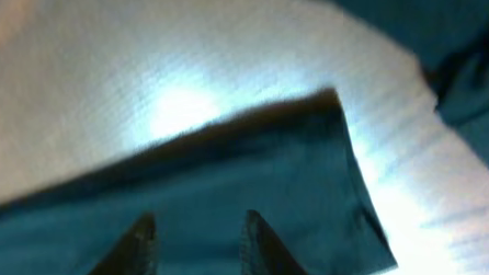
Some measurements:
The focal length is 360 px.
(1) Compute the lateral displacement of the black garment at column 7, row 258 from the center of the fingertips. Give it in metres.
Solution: My estimate is 0.132 metres left.
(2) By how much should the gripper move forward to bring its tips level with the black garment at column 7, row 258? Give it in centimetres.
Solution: It's 10.4 centimetres.
